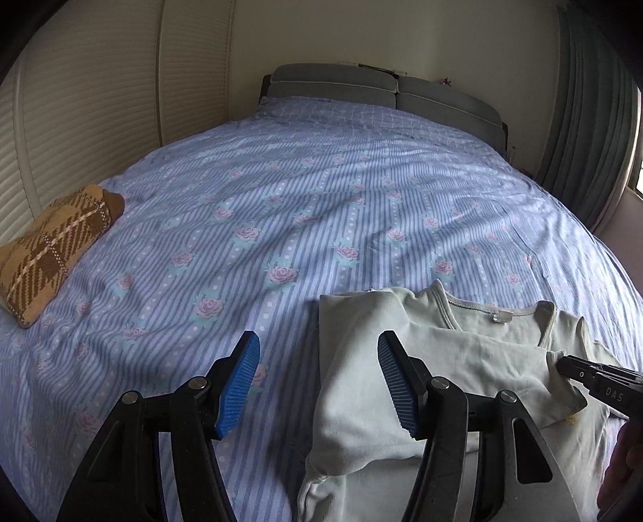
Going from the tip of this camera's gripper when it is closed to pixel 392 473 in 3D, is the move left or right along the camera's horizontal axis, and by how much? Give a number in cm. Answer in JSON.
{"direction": "right", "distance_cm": 4.4}

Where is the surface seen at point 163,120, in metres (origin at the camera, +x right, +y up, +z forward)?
(-0.938, 0.929, 1.067)

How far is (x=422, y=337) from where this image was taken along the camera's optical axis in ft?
0.557

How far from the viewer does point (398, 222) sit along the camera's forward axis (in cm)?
27.5

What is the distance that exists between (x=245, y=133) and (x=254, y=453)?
782 millimetres

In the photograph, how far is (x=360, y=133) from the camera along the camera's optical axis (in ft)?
2.484

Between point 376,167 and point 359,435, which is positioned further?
point 376,167

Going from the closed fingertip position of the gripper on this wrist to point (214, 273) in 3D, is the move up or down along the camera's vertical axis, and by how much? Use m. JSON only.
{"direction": "up", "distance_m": 0.034}

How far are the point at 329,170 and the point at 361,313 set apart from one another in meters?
0.295

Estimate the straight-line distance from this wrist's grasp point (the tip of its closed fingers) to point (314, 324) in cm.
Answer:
4.6

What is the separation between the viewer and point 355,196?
0.987ft

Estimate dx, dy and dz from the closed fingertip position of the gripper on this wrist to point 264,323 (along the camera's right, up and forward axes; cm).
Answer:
(-3.8, -0.2, 4.0)

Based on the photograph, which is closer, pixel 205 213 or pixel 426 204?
pixel 205 213

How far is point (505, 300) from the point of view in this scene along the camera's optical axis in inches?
8.08

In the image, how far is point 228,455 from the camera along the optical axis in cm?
10.5

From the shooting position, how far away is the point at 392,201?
308mm

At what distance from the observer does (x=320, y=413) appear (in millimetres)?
113

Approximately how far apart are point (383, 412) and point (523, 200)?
680 mm

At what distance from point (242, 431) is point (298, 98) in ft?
5.542

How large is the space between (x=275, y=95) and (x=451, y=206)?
63.51 inches

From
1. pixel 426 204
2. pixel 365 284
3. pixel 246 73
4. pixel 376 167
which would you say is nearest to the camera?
pixel 365 284

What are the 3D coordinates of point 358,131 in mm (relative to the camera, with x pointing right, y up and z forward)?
(152, 533, 809)

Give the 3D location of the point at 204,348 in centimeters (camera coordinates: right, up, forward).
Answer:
(-7.7, -5.1, 15.0)

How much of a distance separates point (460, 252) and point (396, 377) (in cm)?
22.1

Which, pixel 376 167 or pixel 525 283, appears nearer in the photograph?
pixel 525 283

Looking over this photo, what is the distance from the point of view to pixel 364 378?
0.435 ft

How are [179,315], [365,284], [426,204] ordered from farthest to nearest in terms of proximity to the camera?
[426,204] > [365,284] > [179,315]
